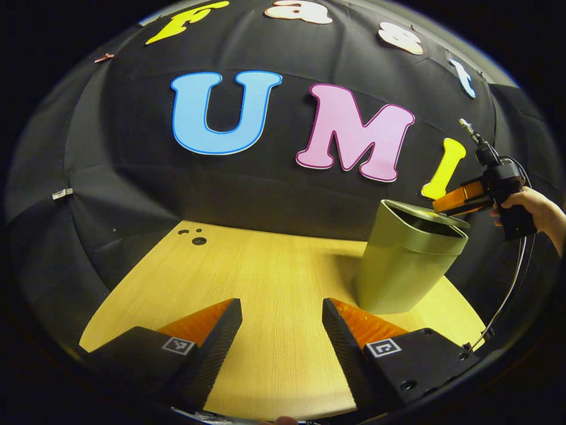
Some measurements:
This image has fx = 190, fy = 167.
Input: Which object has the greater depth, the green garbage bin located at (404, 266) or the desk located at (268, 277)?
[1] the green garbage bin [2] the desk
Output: [2] the desk
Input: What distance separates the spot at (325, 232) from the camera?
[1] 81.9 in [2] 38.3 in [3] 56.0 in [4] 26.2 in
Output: [4] 26.2 in
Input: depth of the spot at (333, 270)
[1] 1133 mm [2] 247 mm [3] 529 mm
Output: [3] 529 mm
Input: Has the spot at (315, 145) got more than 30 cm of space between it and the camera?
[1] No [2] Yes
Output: [2] Yes
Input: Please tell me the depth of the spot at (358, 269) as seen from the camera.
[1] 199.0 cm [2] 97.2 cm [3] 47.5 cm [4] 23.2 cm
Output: [3] 47.5 cm
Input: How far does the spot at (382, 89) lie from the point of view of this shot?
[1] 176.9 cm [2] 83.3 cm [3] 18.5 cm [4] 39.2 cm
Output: [4] 39.2 cm
